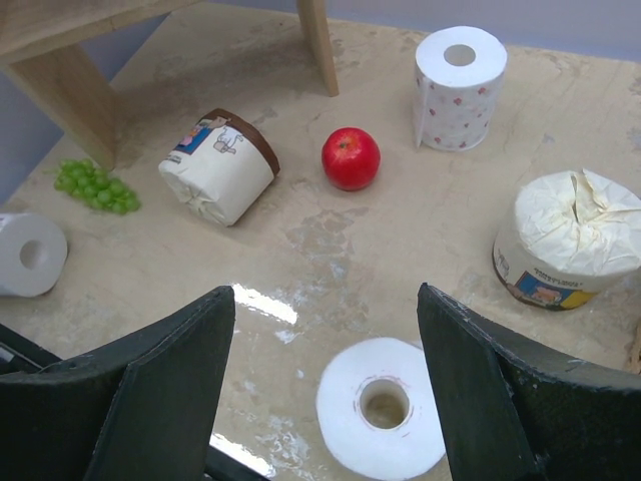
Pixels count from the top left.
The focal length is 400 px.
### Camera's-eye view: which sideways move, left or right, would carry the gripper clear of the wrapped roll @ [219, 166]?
right

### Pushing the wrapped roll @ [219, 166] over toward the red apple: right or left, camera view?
right

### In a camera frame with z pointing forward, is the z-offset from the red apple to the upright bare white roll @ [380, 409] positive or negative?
negative

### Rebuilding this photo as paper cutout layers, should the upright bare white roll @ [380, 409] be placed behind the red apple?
no

